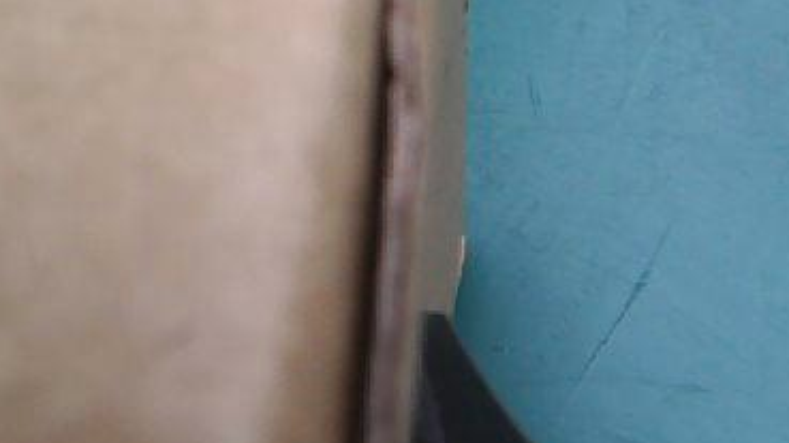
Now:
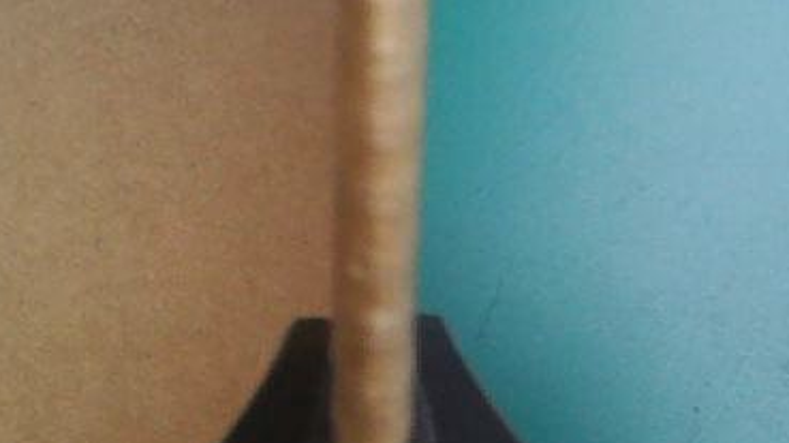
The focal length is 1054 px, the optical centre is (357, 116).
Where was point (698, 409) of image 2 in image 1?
out of view
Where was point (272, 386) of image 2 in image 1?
on the gripper
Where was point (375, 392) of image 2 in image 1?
moved
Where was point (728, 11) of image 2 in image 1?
out of view
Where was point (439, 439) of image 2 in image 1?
on the gripper
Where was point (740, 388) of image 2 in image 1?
out of view
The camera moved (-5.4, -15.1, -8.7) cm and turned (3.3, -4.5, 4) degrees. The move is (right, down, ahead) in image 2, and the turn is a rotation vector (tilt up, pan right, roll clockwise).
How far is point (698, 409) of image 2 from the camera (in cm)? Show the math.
Match in image 1: out of view, so can't triangulate
Depth by eye ≈ 37.1 cm
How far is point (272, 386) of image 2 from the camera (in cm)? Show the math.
Match in image 1: it moves with the camera, so can't triangulate
Depth by eye ≈ 10.0 cm
